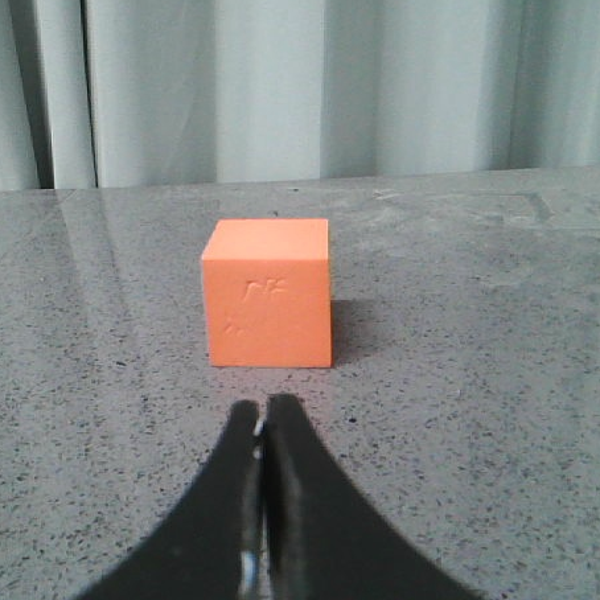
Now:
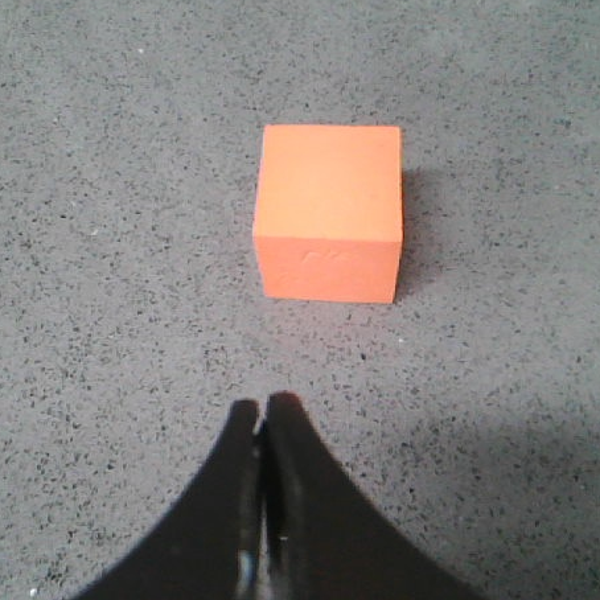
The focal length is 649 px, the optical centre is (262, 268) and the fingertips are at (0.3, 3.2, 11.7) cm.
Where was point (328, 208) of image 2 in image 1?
[267, 246]
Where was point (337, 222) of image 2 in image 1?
[274, 251]
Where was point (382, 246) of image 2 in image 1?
[314, 266]
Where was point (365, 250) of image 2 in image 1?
[299, 274]
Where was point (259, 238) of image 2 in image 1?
[205, 264]
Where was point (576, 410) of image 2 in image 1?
[516, 429]
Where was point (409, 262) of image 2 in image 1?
[347, 345]
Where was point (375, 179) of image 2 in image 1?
[307, 236]
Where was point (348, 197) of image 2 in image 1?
[284, 242]
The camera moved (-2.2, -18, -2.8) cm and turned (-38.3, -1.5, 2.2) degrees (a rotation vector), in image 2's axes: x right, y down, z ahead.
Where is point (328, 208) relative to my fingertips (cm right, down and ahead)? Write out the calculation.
Match in image 1: (267, 246)
Lens distortion: small
Without the rotation = (267, 246) rotated by (38.3, 1.5, -2.2) degrees = (277, -282)
Parallax in y = -282 - 208 = -490 px
Pixels from centre = -282 - 268 = -550 px
Depth = (focal length * move down - pixels from centre * move ahead) / parallax = (649 * (-18) - (-550) * (-2.8)) / (-490) = (-11682 - 1540) / (-490) = -13222 / (-490) = 27.0 cm
Right of the camera = (x - centre x) * depth / focal length = (328 - 262) * 27.0 / 649 = 2.7 cm
Down from the camera = (y - centre y) * depth / focal length = (208 - 268) * 27.0 / 649 = -2.5 cm
From the fingertips = (right, down, depth) - fingertips = (2.7, -2.5, 27.0) - (0.3, 3.2, 11.7) = (2.4, -5.7, 15.3) cm
Between the fingers? no
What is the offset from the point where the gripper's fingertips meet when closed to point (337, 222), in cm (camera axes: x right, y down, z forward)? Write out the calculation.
Match in image 1: (274, 251)
Lens distortion: small
Without the rotation = (274, 251) rotated by (38.3, 1.5, -2.2) degrees = (287, -274)
Parallax in y = -274 - 222 = -496 px
Pixels from centre = -274 - 268 = -542 px
Depth = (focal length * move down - pixels from centre * move ahead) / parallax = (649 * (-18) - (-542) * (-2.8)) / (-496) = (-11682 - 1517.6) / (-496) = -13199.6 / (-496) = 26.6 cm
Right of the camera = (x - centre x) * depth / focal length = (337 - 262) * 26.6 / 649 = 3.1 cm
Down from the camera = (y - centre y) * depth / focal length = (222 - 268) * 26.6 / 649 = -1.9 cm
From the fingertips = (right, down, depth) - fingertips = (3.1, -1.9, 26.6) - (0.3, 3.2, 11.7) = (2.8, -5.1, 14.9) cm
Between the fingers? no
